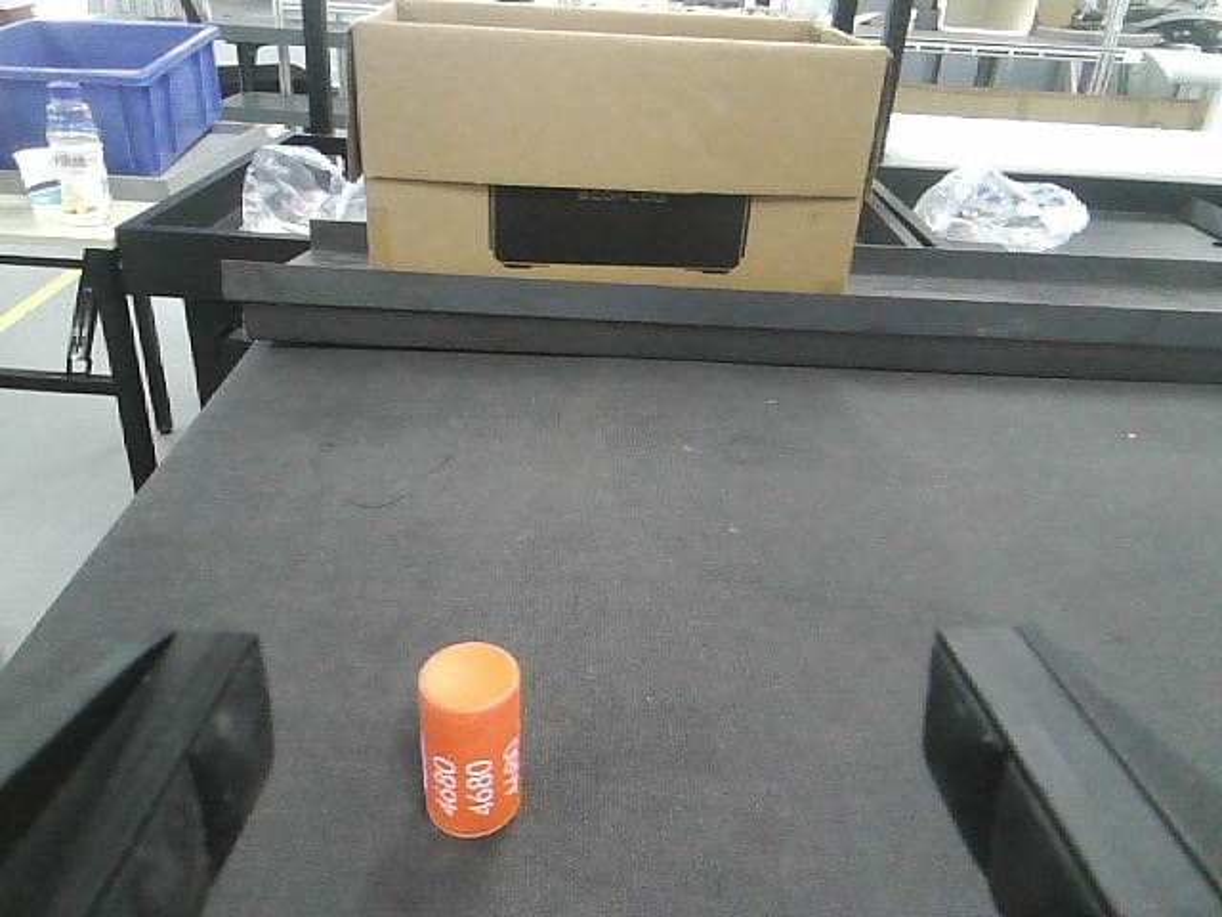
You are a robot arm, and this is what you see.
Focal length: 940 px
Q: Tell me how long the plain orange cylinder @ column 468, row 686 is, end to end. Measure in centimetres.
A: 8.9
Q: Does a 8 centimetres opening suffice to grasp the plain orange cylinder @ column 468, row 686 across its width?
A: yes
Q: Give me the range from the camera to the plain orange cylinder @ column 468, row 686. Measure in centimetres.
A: 41.6
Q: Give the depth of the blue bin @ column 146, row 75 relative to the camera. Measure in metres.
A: 1.337
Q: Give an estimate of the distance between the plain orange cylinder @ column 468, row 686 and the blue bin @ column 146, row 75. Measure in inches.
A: 48.9
